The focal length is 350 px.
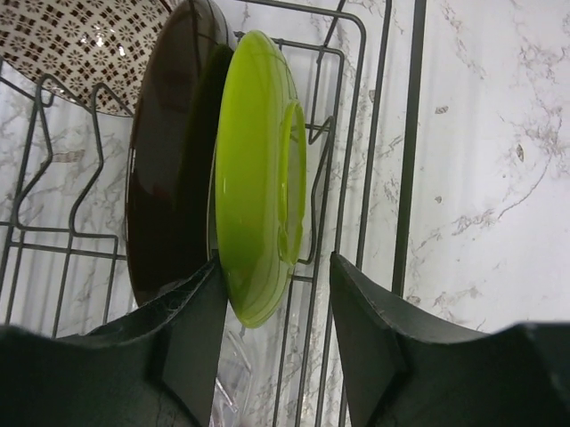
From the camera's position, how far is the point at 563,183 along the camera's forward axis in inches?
11.06

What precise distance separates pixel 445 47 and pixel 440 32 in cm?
1.4

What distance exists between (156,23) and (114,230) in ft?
0.477

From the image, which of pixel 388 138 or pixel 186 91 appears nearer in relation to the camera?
pixel 186 91

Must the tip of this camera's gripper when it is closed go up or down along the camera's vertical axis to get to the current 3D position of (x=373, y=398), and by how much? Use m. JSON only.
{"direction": "down", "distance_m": 0.022}

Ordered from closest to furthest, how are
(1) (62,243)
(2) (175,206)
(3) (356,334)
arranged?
(3) (356,334) → (2) (175,206) → (1) (62,243)

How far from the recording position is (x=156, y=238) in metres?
0.121

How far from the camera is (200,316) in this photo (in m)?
0.097

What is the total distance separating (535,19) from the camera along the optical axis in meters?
0.291

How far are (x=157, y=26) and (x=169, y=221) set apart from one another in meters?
0.165

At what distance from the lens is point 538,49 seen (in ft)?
0.949

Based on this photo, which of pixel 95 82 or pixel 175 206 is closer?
pixel 175 206

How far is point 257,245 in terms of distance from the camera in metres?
0.128

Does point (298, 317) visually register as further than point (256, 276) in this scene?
Yes

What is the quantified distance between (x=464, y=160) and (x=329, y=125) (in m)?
0.113

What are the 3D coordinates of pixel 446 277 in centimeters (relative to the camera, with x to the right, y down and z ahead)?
(12.6, 4.9, 26.8)

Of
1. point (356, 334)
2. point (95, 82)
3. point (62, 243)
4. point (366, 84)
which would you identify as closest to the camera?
point (356, 334)

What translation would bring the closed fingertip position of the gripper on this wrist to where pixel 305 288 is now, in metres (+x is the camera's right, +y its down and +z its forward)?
(0.019, 0.035, 0.112)

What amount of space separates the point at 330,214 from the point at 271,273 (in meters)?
0.133

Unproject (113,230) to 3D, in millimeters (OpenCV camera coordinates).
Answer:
(-125, 12, 255)

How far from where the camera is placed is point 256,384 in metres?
0.253

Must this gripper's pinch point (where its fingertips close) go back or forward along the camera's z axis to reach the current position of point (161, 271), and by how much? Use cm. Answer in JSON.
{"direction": "back", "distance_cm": 2.5}

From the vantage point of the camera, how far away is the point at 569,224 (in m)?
0.278

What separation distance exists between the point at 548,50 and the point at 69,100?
0.373 meters

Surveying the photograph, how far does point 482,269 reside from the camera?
0.271 metres

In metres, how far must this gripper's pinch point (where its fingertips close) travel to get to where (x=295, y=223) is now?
0.037

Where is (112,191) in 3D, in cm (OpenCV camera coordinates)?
(-12.7, -1.7, 25.7)
